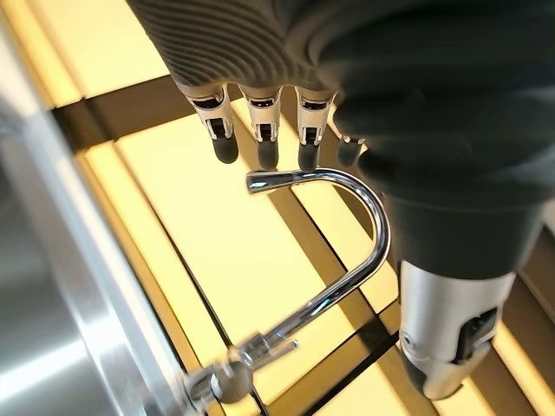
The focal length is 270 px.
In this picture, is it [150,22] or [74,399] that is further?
[74,399]

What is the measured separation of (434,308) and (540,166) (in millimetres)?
40

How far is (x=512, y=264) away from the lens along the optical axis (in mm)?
58

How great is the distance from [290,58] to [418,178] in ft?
0.14

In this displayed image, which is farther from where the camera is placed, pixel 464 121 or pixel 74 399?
pixel 74 399

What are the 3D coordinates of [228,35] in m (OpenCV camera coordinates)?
(-0.013, -0.046, 0.066)

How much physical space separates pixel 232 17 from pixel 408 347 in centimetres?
10.2

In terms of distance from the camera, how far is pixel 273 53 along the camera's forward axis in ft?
0.22

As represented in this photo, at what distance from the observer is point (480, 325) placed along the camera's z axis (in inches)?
2.84

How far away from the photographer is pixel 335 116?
64 millimetres

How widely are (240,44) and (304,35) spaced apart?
0.02m

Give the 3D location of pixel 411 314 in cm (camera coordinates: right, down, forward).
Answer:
(3.6, 2.6, 7.7)

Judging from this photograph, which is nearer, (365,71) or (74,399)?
(365,71)

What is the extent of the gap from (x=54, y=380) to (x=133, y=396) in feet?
0.19

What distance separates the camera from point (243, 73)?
0.08 metres

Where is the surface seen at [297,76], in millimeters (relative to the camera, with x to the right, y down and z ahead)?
(4, -42, 77)

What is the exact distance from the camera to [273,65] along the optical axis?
0.07 meters

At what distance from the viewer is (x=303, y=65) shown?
64 mm

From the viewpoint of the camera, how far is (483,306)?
2.62 inches

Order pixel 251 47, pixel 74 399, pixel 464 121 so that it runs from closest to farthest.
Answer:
pixel 464 121 → pixel 251 47 → pixel 74 399

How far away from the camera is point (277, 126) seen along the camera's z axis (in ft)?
0.60

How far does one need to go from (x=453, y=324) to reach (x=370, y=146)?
5.2 centimetres

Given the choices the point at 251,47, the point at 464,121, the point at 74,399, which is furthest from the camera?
the point at 74,399
